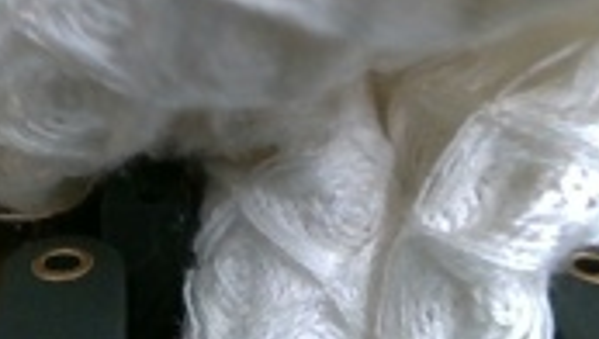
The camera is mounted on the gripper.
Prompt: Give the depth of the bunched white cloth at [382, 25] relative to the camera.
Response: around 0.059 m

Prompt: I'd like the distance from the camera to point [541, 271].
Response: around 0.068 m

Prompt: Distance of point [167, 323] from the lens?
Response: around 0.076 m

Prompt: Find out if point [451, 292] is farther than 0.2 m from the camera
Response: no

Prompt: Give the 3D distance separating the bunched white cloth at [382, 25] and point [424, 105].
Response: around 0.013 m

